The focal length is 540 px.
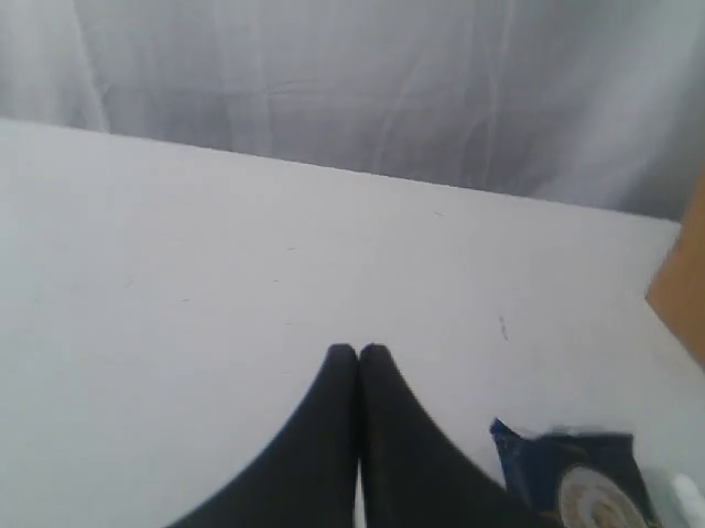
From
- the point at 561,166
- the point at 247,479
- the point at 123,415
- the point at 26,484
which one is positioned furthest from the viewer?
the point at 561,166

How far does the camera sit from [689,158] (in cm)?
71.5

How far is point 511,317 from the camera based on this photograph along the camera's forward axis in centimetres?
49.6

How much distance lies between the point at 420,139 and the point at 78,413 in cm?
57.0

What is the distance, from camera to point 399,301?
0.499 m

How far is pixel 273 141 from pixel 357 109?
135 millimetres

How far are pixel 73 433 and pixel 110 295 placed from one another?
0.142 m

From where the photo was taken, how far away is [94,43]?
773mm

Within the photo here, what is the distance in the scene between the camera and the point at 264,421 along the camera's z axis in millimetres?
372

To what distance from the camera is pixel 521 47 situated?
0.706 metres

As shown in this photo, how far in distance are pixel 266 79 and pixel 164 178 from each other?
210 mm

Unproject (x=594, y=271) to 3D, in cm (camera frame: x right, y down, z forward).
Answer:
(25.5, 3.3, 57.3)

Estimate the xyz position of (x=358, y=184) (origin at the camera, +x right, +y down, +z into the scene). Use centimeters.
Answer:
(0.9, -7.1, 69.0)

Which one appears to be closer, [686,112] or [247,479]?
[247,479]

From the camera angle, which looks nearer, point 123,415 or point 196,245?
point 123,415

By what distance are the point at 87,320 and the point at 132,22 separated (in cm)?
47.9

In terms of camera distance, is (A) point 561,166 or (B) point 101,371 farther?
(A) point 561,166

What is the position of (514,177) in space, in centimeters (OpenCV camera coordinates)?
(24.0, -9.1, 80.0)

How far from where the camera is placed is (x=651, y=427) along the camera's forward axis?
1.334 feet

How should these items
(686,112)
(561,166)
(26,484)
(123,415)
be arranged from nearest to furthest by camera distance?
(26,484)
(123,415)
(686,112)
(561,166)

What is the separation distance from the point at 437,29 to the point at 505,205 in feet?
0.800

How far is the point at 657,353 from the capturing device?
47.6 cm

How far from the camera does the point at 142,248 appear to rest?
0.531 m
